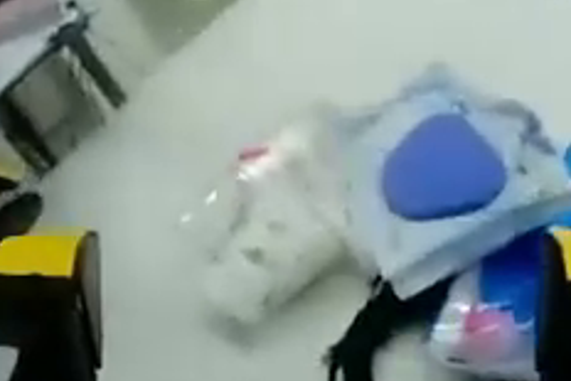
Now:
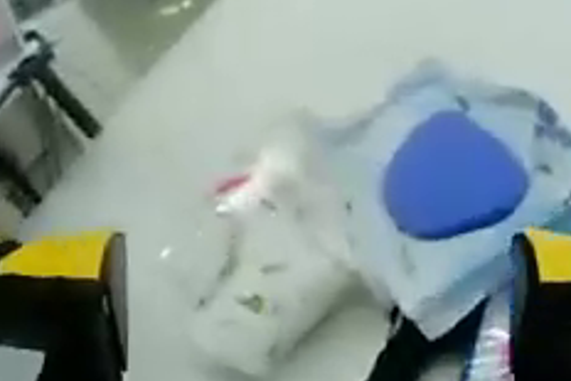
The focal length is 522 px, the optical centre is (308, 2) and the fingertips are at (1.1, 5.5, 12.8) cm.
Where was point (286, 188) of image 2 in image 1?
[297, 164]
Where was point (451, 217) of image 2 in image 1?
[436, 203]
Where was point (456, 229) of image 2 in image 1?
[438, 214]
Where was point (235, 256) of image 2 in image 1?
[244, 215]
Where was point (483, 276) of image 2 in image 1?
[452, 254]
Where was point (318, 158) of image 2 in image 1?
[329, 142]
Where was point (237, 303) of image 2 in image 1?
[241, 255]
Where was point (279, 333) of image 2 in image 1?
[274, 284]
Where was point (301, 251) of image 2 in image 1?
[304, 218]
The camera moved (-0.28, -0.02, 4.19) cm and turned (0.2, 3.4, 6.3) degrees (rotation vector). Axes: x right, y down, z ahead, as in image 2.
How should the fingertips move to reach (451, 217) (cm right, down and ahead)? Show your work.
Match in image 1: (436, 203)
Lens distortion: too large to triangulate
Depth by eye ~ 23.9 cm
Right of the camera ~ 7.2 cm
Down from the camera ~ 10.8 cm
From the fingertips = (right, down, depth) - fingertips = (7.2, 10.8, 23.9) - (1.1, 5.5, 12.8) = (6.1, 5.3, 11.1) cm
Between the fingers? no
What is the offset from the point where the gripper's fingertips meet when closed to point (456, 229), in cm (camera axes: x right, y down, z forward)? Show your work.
Match in image 1: (438, 214)
Lens distortion: too large to triangulate
Depth by eye ~ 23.2 cm
Right of the camera ~ 7.3 cm
Down from the camera ~ 11.2 cm
From the fingertips = (right, down, depth) - fingertips = (7.3, 11.2, 23.2) - (1.1, 5.5, 12.8) = (6.2, 5.7, 10.4) cm
Between the fingers? no
